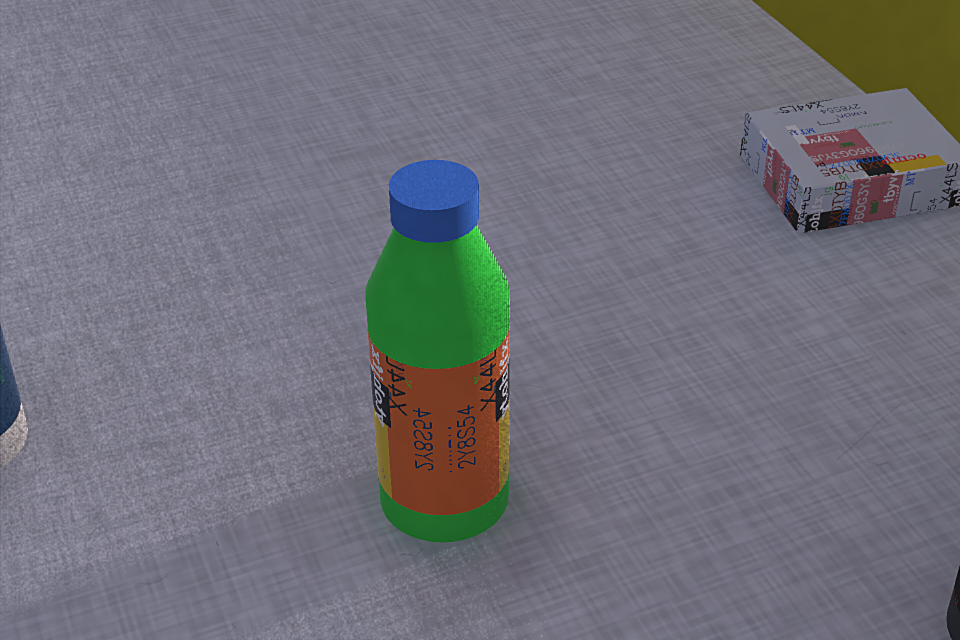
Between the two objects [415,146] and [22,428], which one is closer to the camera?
[22,428]

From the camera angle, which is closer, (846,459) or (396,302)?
(396,302)

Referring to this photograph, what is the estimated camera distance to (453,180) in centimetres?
50.5

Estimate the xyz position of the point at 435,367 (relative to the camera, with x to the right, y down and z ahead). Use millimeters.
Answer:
(-15, 16, 521)

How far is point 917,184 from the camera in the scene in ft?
2.390

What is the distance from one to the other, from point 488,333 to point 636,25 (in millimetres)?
422

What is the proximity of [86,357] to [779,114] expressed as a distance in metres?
0.359

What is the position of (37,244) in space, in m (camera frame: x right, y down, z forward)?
(-0.213, -0.036, 0.728)

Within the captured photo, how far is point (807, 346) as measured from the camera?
0.664 m

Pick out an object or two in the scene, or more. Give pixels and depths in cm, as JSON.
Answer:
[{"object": "box", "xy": [852, 159], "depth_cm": 73.1}]

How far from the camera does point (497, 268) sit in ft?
1.722

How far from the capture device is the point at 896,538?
0.575m

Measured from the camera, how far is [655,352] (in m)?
0.662

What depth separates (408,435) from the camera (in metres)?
0.544

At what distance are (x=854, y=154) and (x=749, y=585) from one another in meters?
0.263

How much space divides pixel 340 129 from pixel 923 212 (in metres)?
0.303

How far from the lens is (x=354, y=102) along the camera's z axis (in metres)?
0.828

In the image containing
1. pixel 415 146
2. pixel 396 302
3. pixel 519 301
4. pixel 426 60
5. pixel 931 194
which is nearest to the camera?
pixel 396 302
